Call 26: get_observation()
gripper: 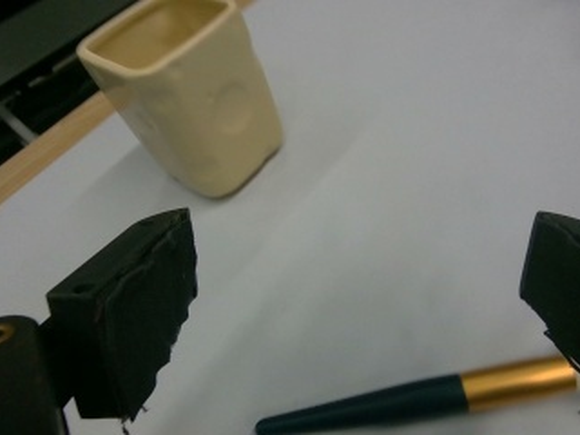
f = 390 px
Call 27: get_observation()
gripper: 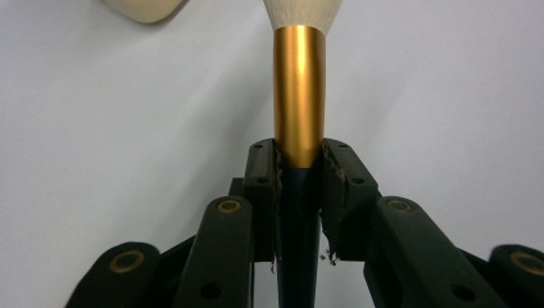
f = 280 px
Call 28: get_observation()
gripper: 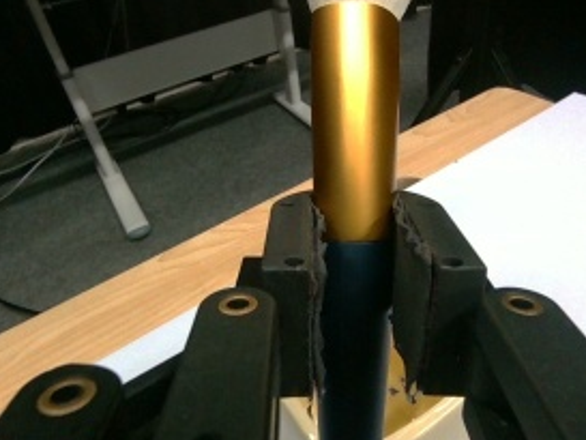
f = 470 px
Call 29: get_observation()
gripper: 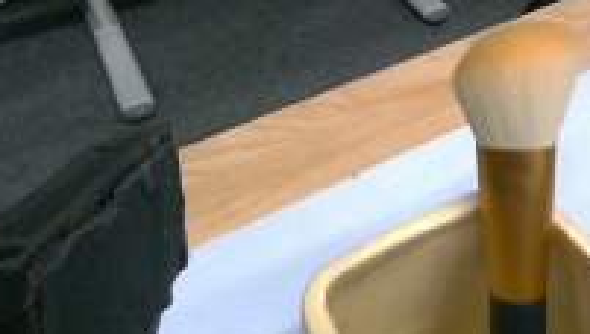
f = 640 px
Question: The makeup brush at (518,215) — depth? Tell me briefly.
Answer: The depth is 16.9 centimetres.

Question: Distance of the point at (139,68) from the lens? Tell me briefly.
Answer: Estimated at 149.7 centimetres.

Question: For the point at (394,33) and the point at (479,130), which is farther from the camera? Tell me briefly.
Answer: The point at (394,33), it's more distant.

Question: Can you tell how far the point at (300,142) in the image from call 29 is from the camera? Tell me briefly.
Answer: About 40.7 centimetres.

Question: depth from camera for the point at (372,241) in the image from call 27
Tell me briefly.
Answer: Maybe 7.4 centimetres.

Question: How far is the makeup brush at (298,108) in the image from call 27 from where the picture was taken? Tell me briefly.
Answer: That's 9.2 centimetres.

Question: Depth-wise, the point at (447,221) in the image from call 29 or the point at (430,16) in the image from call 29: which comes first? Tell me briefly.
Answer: Pretty sure it's the point at (447,221) in the image from call 29.

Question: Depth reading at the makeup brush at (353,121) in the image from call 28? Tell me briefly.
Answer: 9.2 centimetres from the camera.

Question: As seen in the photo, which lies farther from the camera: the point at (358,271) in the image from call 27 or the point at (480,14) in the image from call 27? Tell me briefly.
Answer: The point at (480,14) in the image from call 27 is the more distant one.

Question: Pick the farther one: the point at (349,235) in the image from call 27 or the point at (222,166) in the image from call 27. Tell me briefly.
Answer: The point at (222,166) in the image from call 27 lies farther out.

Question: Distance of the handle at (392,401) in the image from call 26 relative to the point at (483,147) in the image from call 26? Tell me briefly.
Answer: It comes to 18.2 centimetres.

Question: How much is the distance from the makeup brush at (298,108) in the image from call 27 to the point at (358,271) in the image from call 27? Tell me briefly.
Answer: 11.0 centimetres or so.

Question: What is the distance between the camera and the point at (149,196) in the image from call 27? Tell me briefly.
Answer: About 17.4 centimetres.

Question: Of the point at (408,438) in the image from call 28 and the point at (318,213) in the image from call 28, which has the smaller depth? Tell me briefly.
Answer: The point at (318,213) in the image from call 28 is in front.

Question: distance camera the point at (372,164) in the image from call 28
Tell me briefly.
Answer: Around 9.3 centimetres.

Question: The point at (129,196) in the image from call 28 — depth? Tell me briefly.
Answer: 151.7 centimetres from the camera.

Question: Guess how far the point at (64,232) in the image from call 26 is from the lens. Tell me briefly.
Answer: The camera is 32.4 centimetres from the point at (64,232) in the image from call 26.

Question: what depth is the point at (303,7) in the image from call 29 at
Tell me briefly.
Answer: 168.2 centimetres, roughly.

